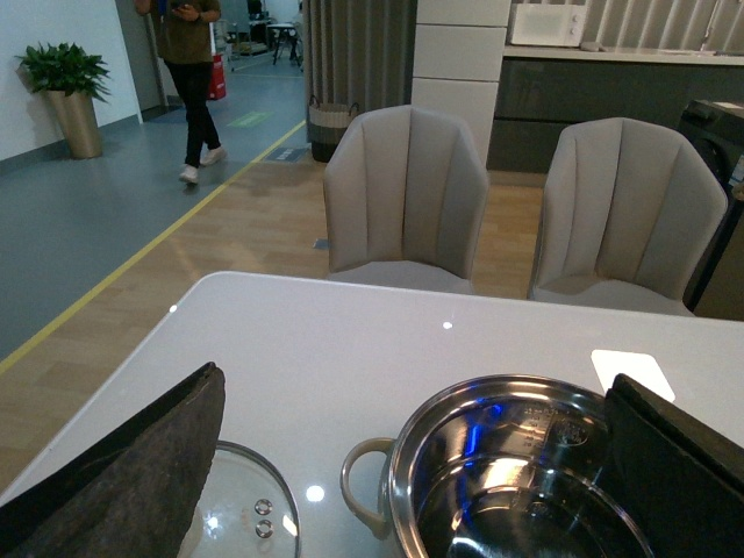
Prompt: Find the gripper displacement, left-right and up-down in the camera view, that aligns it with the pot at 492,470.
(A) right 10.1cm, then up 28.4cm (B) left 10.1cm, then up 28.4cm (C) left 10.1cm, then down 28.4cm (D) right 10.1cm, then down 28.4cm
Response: D

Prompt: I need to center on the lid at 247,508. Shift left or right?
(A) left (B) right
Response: A

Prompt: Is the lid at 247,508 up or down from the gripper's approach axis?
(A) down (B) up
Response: A

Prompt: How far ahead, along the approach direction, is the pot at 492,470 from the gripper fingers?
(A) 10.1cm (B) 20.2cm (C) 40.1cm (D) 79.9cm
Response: B

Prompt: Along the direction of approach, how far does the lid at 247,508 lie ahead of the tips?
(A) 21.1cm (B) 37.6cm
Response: A

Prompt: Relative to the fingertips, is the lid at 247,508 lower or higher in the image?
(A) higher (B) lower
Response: B

